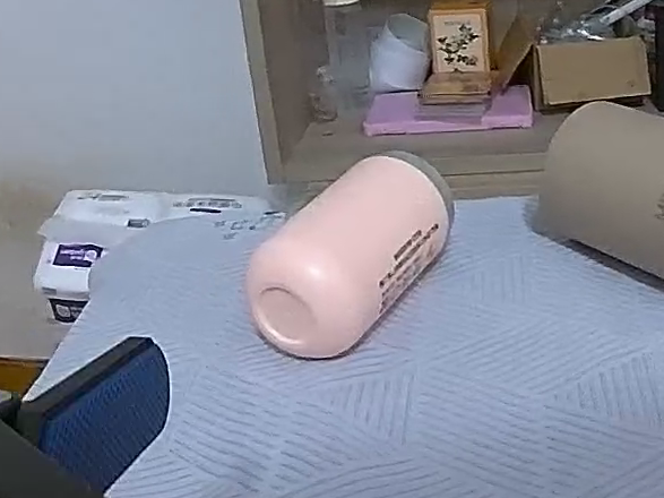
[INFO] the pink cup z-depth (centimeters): 35.3
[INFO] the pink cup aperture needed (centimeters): 5.8
